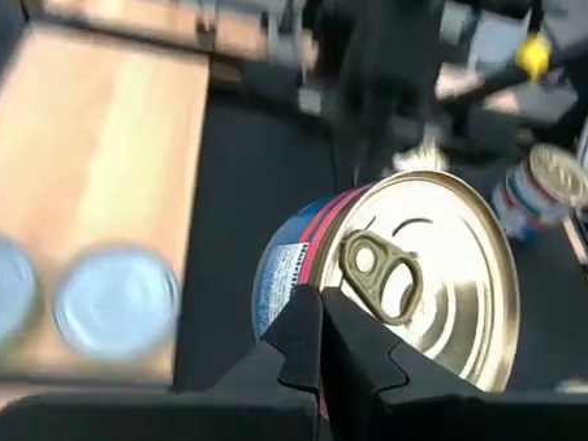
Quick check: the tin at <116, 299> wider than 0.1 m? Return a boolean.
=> false
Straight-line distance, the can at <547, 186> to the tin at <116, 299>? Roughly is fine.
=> 0.47 m
